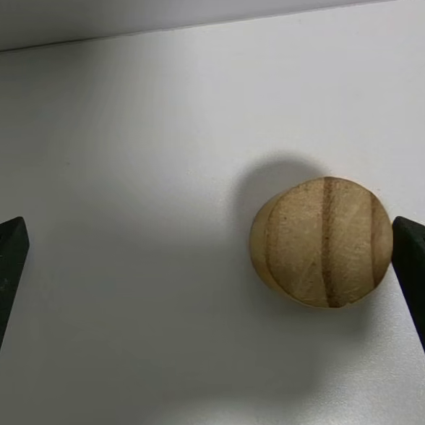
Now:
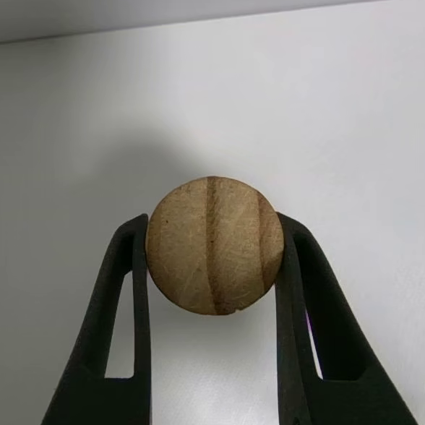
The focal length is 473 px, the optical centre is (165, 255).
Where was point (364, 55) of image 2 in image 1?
[376, 60]
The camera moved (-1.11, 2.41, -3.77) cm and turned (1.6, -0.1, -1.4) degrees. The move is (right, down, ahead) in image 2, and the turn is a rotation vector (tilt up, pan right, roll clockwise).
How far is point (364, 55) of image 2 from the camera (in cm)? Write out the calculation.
In image 1: (376, 60)
Lens distortion: small
Without the rotation = (376, 60) rotated by (-1.6, 0.1, 1.4) degrees = (379, 80)
Shift in y = 80 - 55 = 25 px
Pixels from centre = 80 - 255 = -175 px
Depth = (focal length * move down - pixels from centre * move ahead) / shift = (473 * 2.41 - (-175) * (-3.77)) / 25 = (1139.93 - 659.75) / 25 = 480.18 / 25 = 19.2 cm
